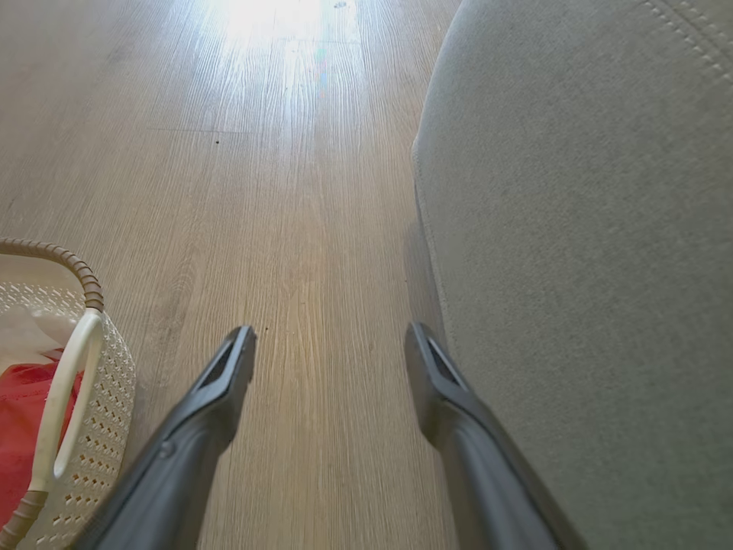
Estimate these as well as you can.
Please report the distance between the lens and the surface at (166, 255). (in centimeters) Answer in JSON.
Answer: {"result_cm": 45.1}
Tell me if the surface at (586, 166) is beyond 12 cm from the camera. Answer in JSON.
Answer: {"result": true}
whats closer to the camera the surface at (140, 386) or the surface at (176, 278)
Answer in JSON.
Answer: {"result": "surface at (140, 386)"}
